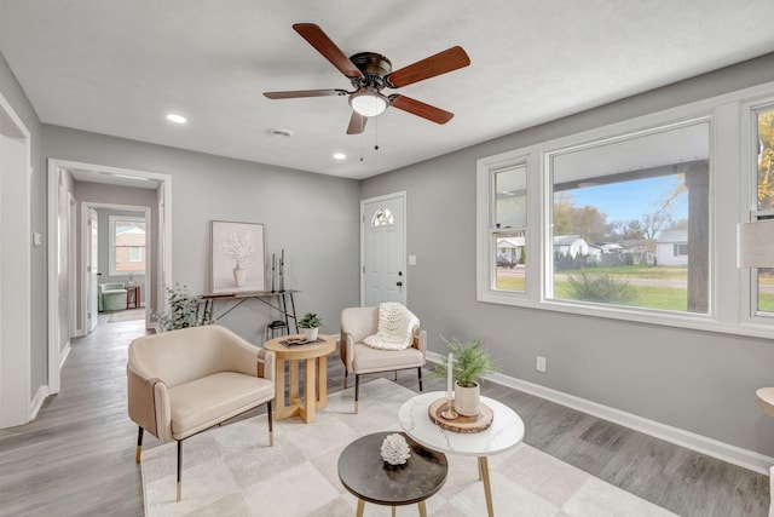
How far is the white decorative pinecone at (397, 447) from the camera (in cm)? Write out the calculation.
Opposite edges: (395, 432), (395, 466)
True size ≈ 14.3 cm
Size in pixels = 466 - 432 = 34 px
Focal length ≈ 340 px
Depth = focal length * true size / size in pixels = 340 * 14.3 / 34 = 143.0 cm
